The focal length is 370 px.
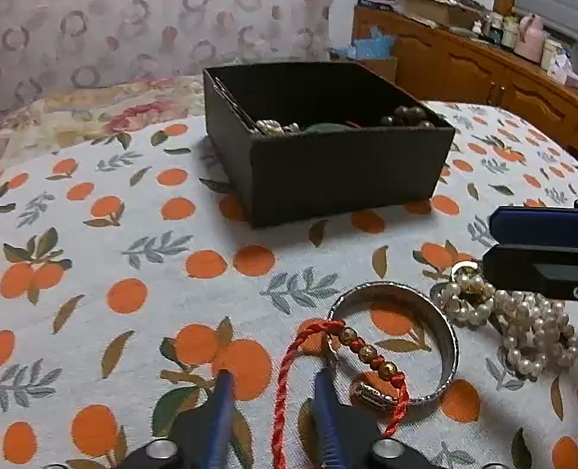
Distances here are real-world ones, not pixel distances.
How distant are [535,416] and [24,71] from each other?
2214 millimetres

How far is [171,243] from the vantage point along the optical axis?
0.620 feet

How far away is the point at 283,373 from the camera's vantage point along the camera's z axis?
0.138 m

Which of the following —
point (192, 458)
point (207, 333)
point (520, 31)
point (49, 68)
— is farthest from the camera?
point (49, 68)

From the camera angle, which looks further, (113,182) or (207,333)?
(113,182)

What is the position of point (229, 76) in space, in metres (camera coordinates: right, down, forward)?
(-0.043, -0.120, 0.254)

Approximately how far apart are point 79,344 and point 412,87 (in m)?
1.983

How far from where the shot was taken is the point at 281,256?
18.7cm

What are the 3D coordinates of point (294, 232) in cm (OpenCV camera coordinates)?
(0.3, -0.1, 20.1)

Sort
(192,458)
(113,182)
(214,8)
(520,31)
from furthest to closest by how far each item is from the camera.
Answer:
(214,8) → (520,31) → (113,182) → (192,458)

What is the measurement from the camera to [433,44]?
1.547 m

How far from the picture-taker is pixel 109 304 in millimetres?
156

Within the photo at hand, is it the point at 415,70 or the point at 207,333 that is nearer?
the point at 207,333

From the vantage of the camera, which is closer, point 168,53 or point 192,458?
point 192,458

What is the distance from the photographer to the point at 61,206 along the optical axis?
21.1 cm

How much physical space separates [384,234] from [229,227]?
3.47 inches

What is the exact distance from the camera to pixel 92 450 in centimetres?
10.5

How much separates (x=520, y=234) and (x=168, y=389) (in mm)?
164

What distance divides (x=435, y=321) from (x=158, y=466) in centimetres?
13.4

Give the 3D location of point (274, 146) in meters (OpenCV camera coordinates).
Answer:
(-0.007, -0.041, 0.167)

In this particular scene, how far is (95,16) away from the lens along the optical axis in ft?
4.733

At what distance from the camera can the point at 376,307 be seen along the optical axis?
0.167 metres
